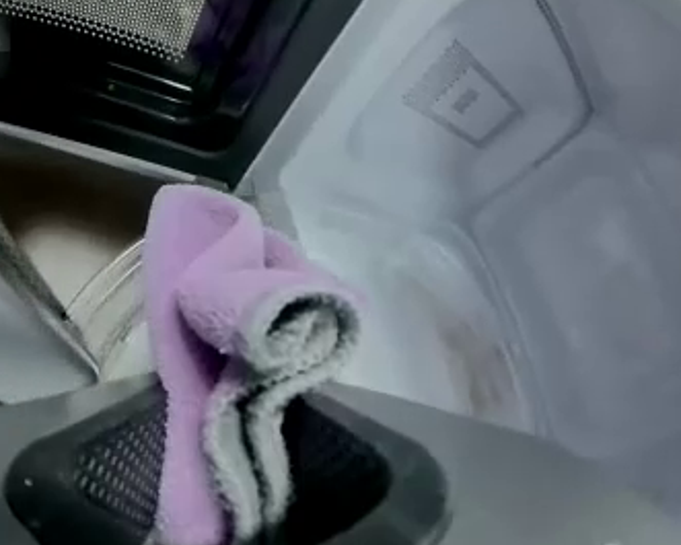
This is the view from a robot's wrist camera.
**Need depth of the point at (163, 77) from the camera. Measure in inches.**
Estimated at 5.0 inches.

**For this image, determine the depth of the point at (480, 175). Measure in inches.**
Close to 12.4 inches.

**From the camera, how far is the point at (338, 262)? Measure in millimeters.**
181 millimeters.

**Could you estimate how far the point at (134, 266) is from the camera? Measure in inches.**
Roughly 4.6 inches from the viewpoint.

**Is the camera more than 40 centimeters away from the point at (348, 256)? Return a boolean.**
False

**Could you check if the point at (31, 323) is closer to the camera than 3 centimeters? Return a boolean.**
False

